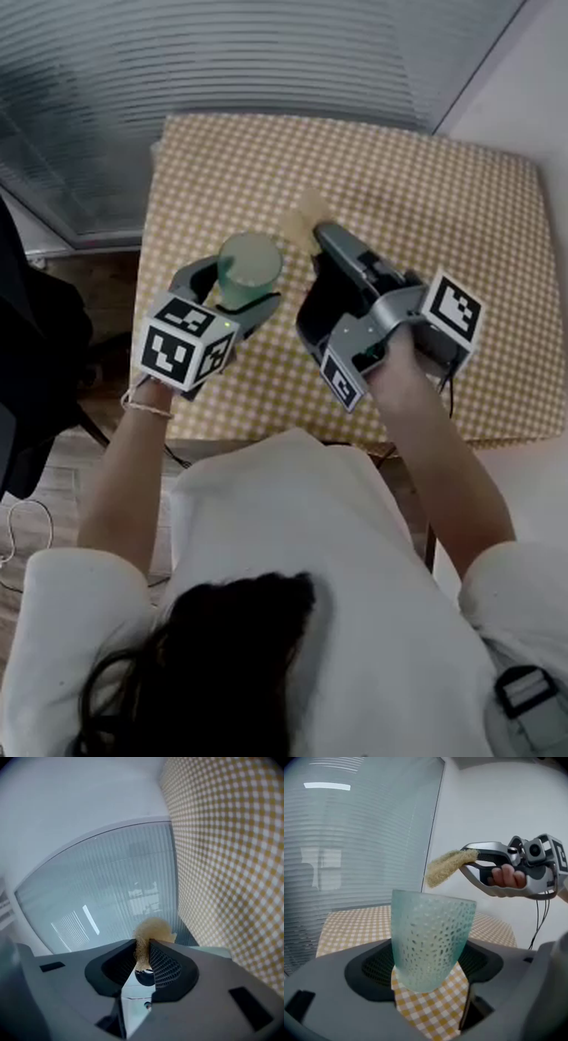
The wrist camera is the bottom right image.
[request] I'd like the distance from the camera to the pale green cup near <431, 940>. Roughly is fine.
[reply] roughly 5 centimetres
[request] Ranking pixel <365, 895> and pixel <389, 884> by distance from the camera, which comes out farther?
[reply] pixel <389, 884>
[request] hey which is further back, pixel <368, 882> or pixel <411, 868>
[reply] pixel <411, 868>
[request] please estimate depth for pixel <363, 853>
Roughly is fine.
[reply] roughly 29 centimetres
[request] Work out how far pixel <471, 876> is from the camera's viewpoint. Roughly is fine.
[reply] roughly 11 centimetres
